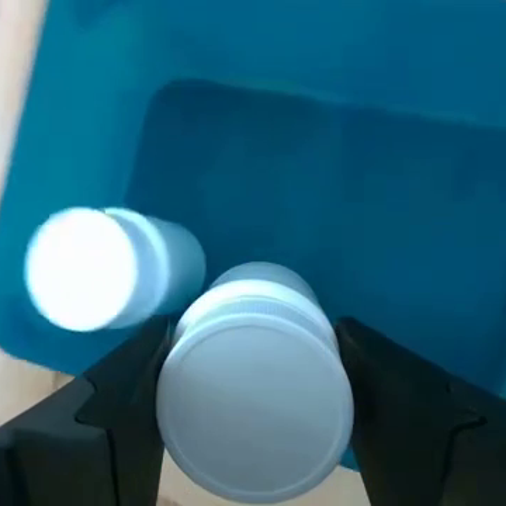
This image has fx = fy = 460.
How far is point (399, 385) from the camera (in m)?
0.072
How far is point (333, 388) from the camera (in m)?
0.077
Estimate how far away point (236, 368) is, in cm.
7.8
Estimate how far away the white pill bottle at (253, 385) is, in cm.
7.9
